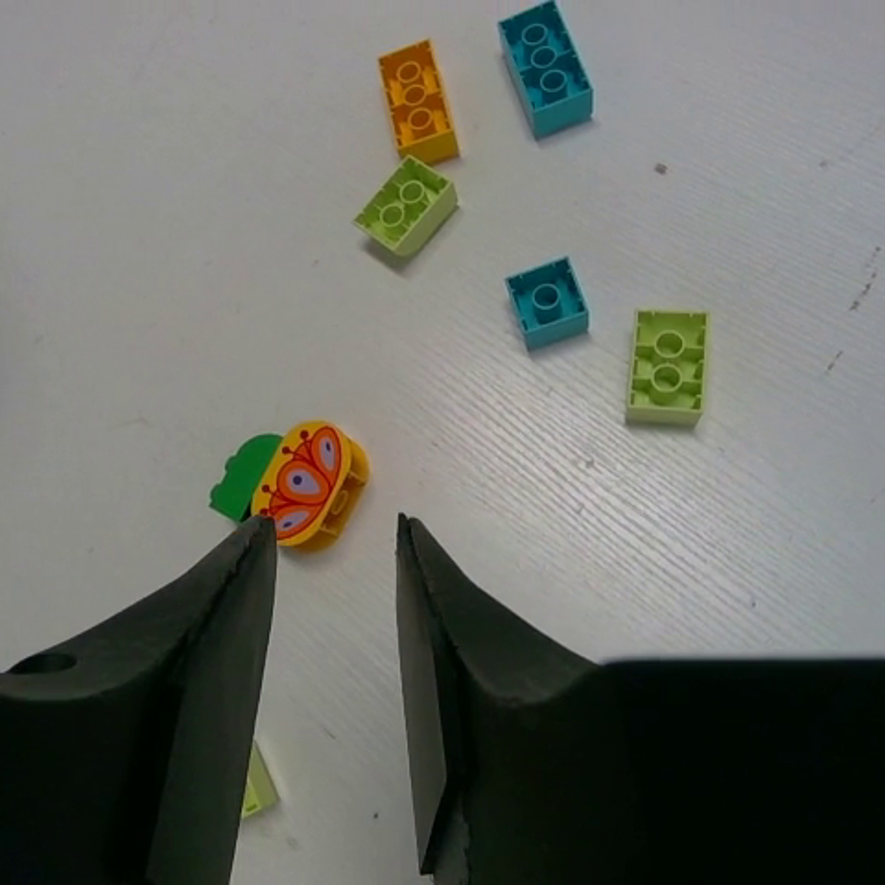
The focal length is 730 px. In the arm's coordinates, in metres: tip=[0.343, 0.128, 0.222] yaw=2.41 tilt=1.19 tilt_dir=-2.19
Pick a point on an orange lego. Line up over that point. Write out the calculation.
Orange lego: at (412, 82)
Spot straight below the gripper: (473, 610)
Error right in the picture: about -0.020 m
Error up in the picture: about 0.281 m
Picture right, in the arm's axes = (cos(yaw), sin(yaw)) = (cos(2.41), sin(2.41)) = (-0.744, 0.668)
Picture up, in the arm's axes = (-sin(yaw), cos(yaw)) = (-0.668, -0.744)
Move = error right * picture right + error up * picture up = -0.020 * (-0.744, 0.668) + 0.281 * (-0.668, -0.744) = (-0.173, -0.222) m
Target = tip + move = (0.343, 0.128) + (-0.173, -0.222) = (0.170, -0.094) m
Distance to move = sqrt((-0.173)^2 + (-0.222)^2) = 0.281 m
Lined up to begin with (within 0.02 m)? 0.281 >= 0.02, so no
